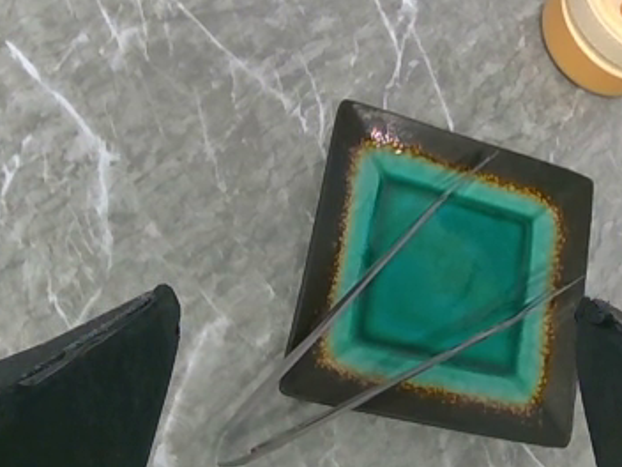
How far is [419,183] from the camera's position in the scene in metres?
0.497

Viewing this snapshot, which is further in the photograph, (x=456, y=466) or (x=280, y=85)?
(x=280, y=85)

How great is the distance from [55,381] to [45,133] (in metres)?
0.389

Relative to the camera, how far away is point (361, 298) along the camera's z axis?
1.531 feet

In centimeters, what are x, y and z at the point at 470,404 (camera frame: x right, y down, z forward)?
(10.8, 11.5, 45.6)

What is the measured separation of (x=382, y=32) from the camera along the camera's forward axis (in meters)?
0.538

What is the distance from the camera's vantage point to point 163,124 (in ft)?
1.574

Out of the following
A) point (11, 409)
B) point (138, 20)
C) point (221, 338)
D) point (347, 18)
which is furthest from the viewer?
point (347, 18)

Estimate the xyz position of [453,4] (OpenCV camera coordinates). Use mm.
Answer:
(118, -190, 561)

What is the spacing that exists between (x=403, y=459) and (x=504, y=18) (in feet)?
1.200

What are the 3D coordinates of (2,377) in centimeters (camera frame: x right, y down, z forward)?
(-4.2, 2.0, 10.2)

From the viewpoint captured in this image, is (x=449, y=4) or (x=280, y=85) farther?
(x=449, y=4)

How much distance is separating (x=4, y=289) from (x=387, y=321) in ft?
0.772

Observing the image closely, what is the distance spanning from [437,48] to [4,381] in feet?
1.636

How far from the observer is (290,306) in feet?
1.531

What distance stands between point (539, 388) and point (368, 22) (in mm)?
305

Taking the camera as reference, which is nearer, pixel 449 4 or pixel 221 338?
pixel 221 338

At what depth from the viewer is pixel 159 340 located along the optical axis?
0.144 meters

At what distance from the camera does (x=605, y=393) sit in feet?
0.396

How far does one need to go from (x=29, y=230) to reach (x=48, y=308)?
0.049 meters

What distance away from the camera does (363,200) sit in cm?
48.0

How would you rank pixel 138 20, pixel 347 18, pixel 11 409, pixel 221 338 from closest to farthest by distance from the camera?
1. pixel 11 409
2. pixel 221 338
3. pixel 138 20
4. pixel 347 18

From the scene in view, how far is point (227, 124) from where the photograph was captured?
0.490 m
